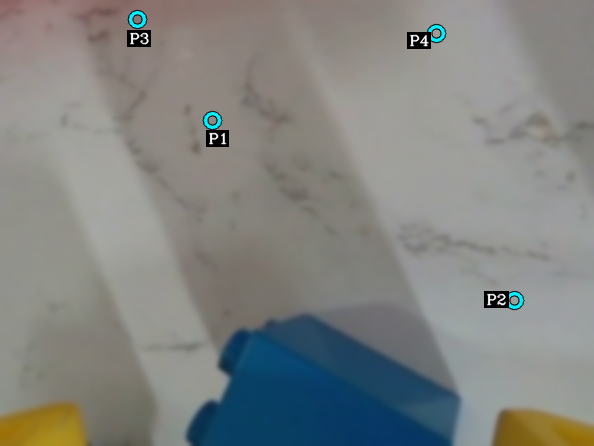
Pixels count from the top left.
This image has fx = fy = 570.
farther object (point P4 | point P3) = point P3
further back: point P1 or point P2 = point P1
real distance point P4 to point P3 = 3 inches
